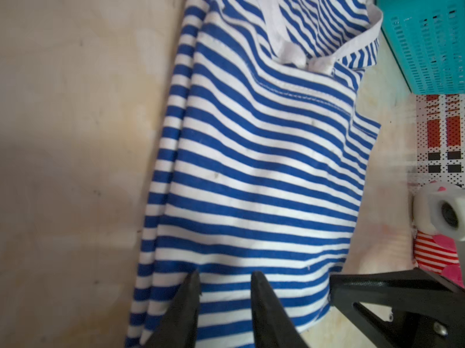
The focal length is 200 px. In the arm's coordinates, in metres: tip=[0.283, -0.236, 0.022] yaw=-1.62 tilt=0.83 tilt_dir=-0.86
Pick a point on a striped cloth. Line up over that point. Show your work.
Striped cloth: pixel (267, 140)
Spot straight below the gripper: (216, 279)
Offset right in the image ≈ 0.033 m
Offset up in the image ≈ 0.069 m
Image right, in the arm's axes = (cos(yaw), sin(yaw)) = (cos(-1.62), sin(-1.62)) = (-0.049, -0.999)
Image up, in the arm's axes = (-sin(yaw), cos(yaw)) = (0.999, -0.049)
Move = offset right × image right + offset up × image up = 0.033 × (-0.049, -0.999) + 0.069 × (0.999, -0.049) = (0.067, -0.036) m
Goal = tip + move = (0.283, -0.236) + (0.067, -0.036) = (0.350, -0.272) m
Length of the move = √(0.067² + (-0.036)²) = 0.076 m
Lined up before moving (within 0.02 m)? 0.076 ≥ 0.02, so no
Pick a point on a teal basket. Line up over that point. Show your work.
Teal basket: pixel (438, 33)
Spot straight below the gripper: (216, 279)
Offset right in the image ≈ 0.362 m
Offset up in the image ≈ 0.255 m
Image right, in the arm's axes = (cos(yaw), sin(yaw)) = (cos(-1.62), sin(-1.62)) = (-0.049, -0.999)
Image up, in the arm's axes = (-sin(yaw), cos(yaw)) = (0.999, -0.049)
Move = offset right × image right + offset up × image up = 0.362 × (-0.049, -0.999) + 0.255 × (0.999, -0.049) = (0.237, -0.374) m
Goal = tip + move = (0.283, -0.236) + (0.237, -0.374) = (0.520, -0.610) m
Length of the move = √(0.237² + (-0.374)²) = 0.443 m
Lined up before moving (within 0.02 m)? 0.443 ≥ 0.02, so no
